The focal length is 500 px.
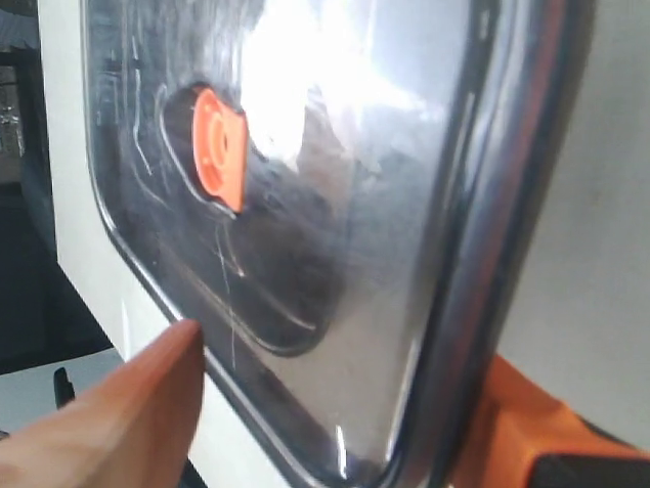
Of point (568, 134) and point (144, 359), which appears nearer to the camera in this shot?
point (144, 359)

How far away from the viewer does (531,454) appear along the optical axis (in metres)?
0.071

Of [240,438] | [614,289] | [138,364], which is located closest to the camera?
[138,364]

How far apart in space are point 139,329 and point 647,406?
1.526ft

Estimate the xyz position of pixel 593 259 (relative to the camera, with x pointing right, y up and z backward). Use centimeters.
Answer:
(7.1, -0.4, -13.5)

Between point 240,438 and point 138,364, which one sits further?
point 240,438

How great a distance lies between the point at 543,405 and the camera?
83mm

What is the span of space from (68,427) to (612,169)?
0.129 m

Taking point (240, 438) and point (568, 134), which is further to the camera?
point (240, 438)

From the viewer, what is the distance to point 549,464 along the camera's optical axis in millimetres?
67

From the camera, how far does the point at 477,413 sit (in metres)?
0.092

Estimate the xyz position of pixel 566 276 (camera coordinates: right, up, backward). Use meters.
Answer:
(0.067, -0.009, -0.141)

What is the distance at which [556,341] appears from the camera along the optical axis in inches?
5.77

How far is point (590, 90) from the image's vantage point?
0.129m

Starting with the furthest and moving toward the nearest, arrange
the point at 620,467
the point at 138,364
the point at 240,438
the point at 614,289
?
the point at 240,438
the point at 614,289
the point at 138,364
the point at 620,467

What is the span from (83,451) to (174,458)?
38mm

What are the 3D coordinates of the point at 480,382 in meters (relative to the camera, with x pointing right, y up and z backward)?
(0.028, -0.024, -0.091)

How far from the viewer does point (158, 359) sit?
9.4 centimetres

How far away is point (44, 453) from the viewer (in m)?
0.066

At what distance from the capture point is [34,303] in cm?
115.4

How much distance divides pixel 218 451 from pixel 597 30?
0.361 meters

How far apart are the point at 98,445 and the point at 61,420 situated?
1.1cm
